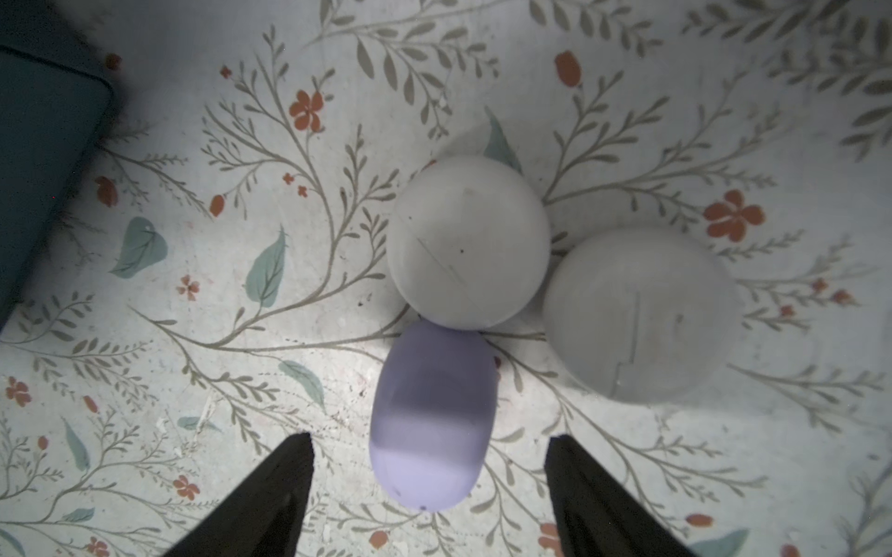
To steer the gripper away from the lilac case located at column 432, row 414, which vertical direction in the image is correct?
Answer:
Down.
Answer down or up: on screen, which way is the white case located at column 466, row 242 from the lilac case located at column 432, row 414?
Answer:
Up.
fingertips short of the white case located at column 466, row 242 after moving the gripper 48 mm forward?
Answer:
No.
